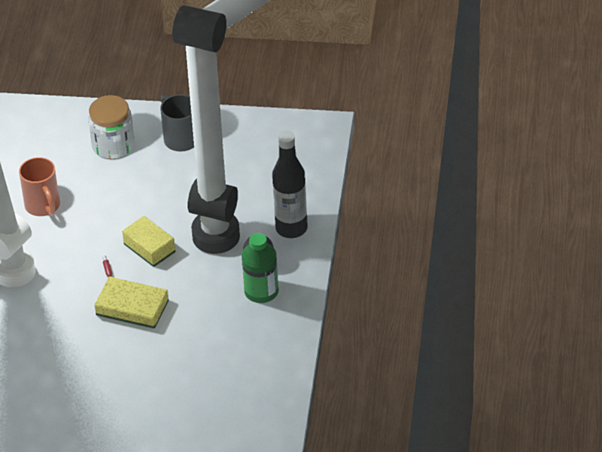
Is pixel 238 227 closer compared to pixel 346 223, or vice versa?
pixel 238 227

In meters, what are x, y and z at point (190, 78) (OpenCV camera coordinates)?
(-0.190, -0.254, 4.401)

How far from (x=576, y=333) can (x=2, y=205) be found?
1640 millimetres

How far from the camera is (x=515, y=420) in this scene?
5488mm

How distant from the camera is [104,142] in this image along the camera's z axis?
481.9cm

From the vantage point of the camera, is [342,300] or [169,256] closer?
[169,256]

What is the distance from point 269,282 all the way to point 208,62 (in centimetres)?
43.4

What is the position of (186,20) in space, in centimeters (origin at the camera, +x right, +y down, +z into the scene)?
(-19.4, -34.7, 431.3)

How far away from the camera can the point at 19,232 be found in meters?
4.566

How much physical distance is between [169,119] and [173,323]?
1.481 feet

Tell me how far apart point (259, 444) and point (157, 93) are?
2.044 meters

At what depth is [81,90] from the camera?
6.271 metres

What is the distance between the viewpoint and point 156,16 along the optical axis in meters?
6.451

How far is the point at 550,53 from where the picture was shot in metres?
6.302

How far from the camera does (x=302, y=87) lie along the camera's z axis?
6249 mm

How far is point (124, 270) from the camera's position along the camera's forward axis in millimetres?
4651

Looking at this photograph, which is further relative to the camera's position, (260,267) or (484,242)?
(484,242)
